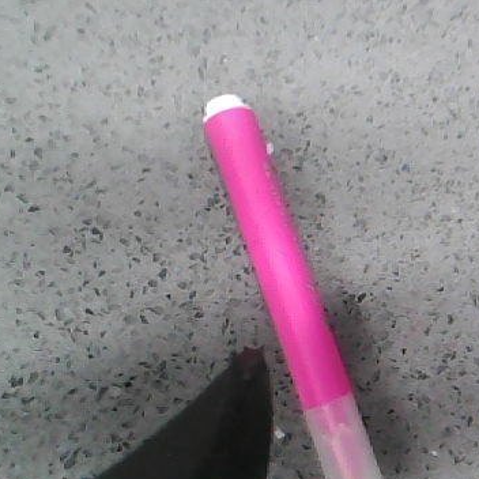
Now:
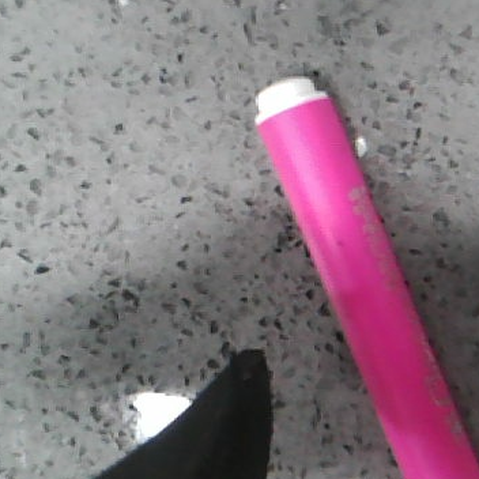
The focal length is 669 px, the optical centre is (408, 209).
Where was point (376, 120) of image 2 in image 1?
[281, 130]
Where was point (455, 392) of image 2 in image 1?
[325, 309]
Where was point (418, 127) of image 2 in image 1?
[308, 137]
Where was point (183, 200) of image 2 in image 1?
[146, 167]
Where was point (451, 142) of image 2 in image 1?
[329, 148]
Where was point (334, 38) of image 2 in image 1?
[257, 79]
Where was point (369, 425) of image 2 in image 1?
[265, 328]
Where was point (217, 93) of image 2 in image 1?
[177, 102]
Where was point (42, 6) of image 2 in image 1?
[66, 38]
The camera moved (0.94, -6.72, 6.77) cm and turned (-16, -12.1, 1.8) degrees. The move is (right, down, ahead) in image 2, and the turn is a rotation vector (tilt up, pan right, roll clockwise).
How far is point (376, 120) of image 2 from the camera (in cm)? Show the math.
Same point in image 1: (281, 130)
Lens distortion: small
Corrected for the turn = (281, 130) rotated by (16, 12.1, -1.8) degrees = (415, -66)
Shift in y = -66 - 120 = -186 px
Pixels from centre = -66 - 209 = -275 px
Depth = (focal length * move down - pixels from centre * move ahead) / shift = (669 * (-6.72) - (-275) * 6.77) / (-186) = (-4495.68 - (-1861.75)) / (-186) = -2633.93 / (-186) = 14.2 cm
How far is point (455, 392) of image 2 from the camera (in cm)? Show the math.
Same point in image 1: (325, 309)
Lens distortion: small
Corrected for the turn = (325, 309) rotated by (16, 12.1, -1.8) degrees = (468, 121)
Shift in y = 121 - 392 = -271 px
Pixels from centre = 121 - 209 = -88 px
Depth = (focal length * move down - pixels from centre * move ahead) / shift = (669 * (-6.72) - (-88) * 6.77) / (-271) = (-4495.68 - (-595.76)) / (-271) = -3899.92 / (-271) = 14.4 cm
